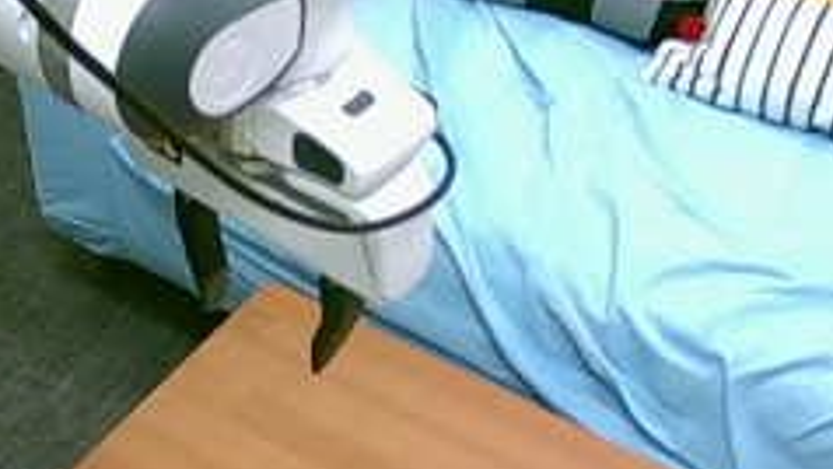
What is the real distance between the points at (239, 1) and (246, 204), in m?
0.212
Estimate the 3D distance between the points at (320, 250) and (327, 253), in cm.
0.5
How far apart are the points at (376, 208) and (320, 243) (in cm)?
6.5
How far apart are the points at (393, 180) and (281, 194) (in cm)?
7.6
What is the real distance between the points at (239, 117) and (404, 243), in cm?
14.5
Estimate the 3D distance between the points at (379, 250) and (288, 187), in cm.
6.8
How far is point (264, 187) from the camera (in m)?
0.786
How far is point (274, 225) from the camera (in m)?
0.799
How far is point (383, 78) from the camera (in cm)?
73.3
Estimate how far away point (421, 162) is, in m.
0.740
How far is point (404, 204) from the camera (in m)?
0.731
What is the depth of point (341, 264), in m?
0.779
